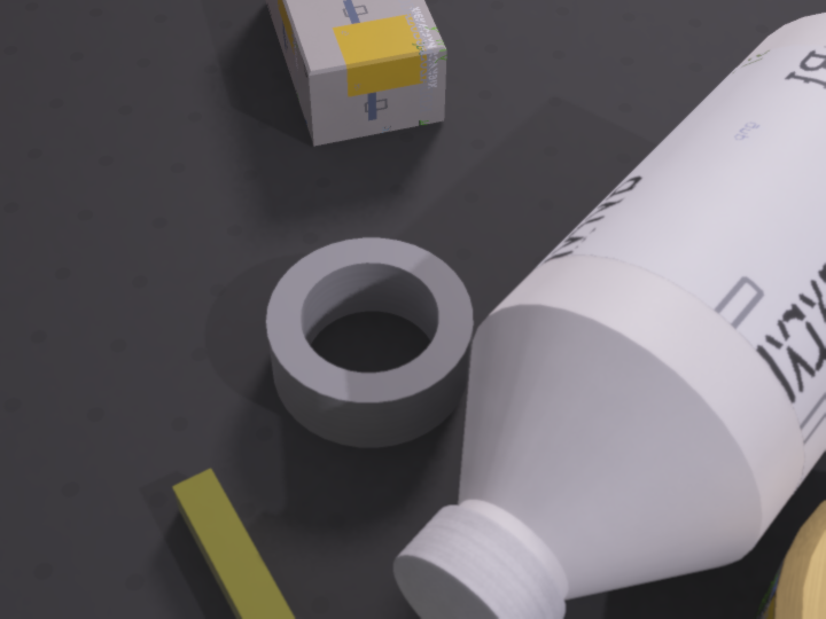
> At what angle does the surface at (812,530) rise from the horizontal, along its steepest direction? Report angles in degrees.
about 45 deg
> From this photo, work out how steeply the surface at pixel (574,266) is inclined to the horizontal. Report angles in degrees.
about 37 deg
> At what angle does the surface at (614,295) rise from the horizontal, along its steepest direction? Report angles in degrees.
about 15 deg
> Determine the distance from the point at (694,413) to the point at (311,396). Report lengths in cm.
about 9 cm
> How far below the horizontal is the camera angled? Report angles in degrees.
about 53 deg
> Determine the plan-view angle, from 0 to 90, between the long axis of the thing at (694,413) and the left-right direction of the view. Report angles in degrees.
about 50 deg
